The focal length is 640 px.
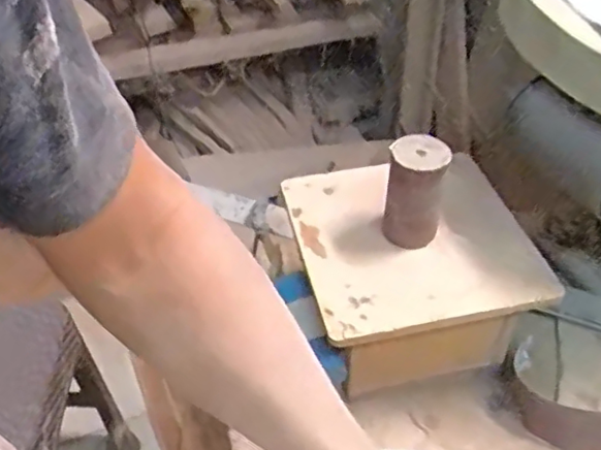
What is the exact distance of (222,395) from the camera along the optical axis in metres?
0.35

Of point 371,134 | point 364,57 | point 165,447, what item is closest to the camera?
point 165,447

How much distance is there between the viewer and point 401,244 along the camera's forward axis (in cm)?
56.6

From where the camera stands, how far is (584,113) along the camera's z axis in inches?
20.10

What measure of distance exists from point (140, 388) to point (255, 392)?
3.652 feet

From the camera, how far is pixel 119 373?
4.459 feet

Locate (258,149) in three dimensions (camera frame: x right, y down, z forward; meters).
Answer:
(-0.103, -0.186, 1.577)

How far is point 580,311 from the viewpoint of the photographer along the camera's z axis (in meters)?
0.69

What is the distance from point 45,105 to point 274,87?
4.710 ft

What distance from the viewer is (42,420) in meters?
0.87

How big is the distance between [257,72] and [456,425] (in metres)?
1.22

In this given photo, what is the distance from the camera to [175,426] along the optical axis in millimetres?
1363

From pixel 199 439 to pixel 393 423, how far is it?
0.86 m

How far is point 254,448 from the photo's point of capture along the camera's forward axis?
0.56m

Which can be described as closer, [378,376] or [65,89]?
[65,89]

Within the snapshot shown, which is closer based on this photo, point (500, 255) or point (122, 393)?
point (500, 255)

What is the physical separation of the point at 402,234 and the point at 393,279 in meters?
0.04

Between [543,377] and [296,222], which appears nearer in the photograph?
[296,222]

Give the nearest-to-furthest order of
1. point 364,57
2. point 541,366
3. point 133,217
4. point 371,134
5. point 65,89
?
1. point 65,89
2. point 133,217
3. point 541,366
4. point 364,57
5. point 371,134

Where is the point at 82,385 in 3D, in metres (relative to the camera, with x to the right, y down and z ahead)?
(-0.406, 0.299, 1.195)

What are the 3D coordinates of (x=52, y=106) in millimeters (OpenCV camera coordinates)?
(-97, -46, 251)

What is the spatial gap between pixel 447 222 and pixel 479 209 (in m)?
0.04

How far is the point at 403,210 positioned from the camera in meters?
0.54
